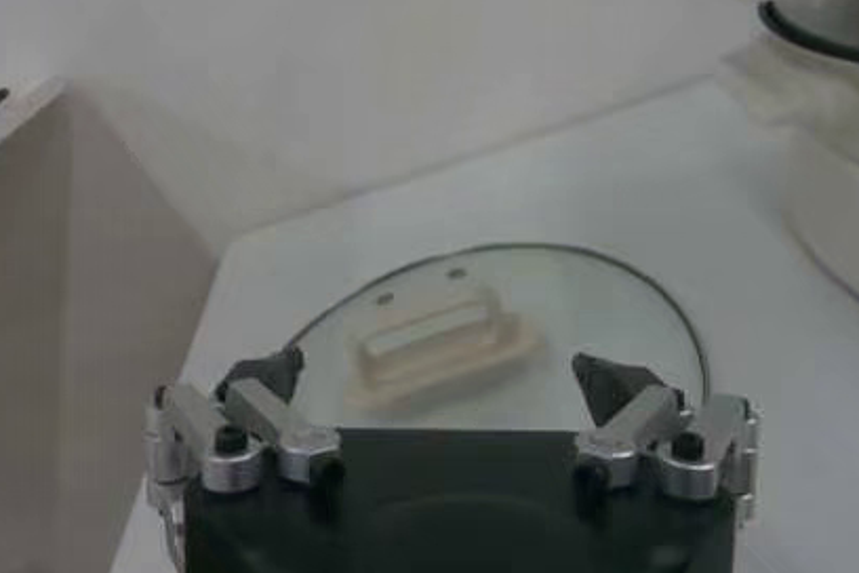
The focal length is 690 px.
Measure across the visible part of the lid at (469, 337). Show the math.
Actual size ≈ 26.7 cm
Edges: (297, 337), (695, 337)
Size in pixels = 695 - 297 = 398 px
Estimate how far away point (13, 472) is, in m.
0.837
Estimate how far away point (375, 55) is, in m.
0.623
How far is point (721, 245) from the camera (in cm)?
44.0
